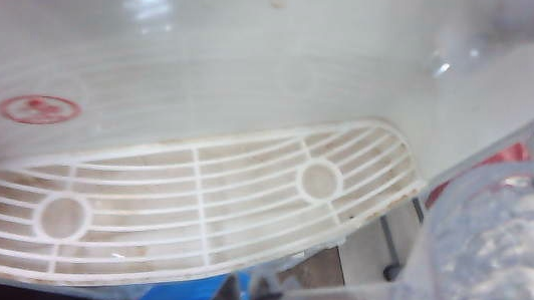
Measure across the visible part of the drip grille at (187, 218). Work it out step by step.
Physical size ≈ 6.4 cm
Opposite edges: (179, 143), (195, 278)
Apparent size = √((195 − 179)² + (278 − 143)²) = 136 px
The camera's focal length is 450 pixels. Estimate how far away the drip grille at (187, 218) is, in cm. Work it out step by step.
Distance = focal length × physical size ÷ apparent size = 450 × 6.4 ÷ 136 = 21.2 cm
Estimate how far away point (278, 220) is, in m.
0.225
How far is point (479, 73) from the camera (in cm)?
17.1
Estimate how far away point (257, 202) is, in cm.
22.6
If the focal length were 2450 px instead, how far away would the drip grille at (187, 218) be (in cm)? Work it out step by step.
Distance = focal length × physical size ÷ apparent size = 2450 × 6.4 ÷ 136 = 115.3 cm
